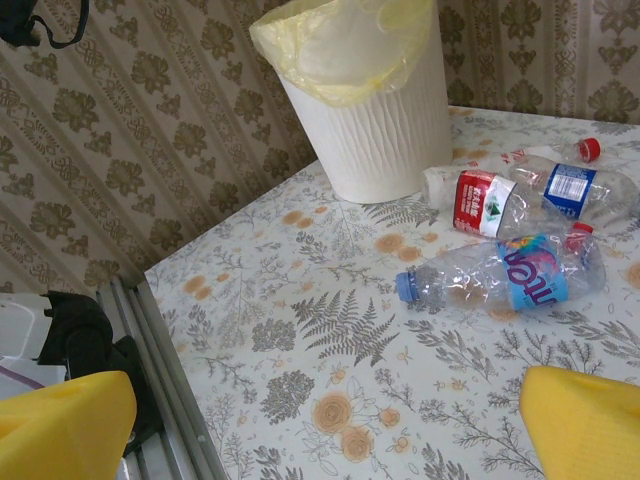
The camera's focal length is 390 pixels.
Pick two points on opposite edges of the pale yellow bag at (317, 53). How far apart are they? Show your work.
Physical size ≈ 21.8 cm
Edge pixels: (261, 53), (421, 53)
Size in pixels = 421 − 261 = 160 px
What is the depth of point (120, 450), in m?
0.089
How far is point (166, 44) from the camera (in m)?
0.689
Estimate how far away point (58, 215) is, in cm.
68.2
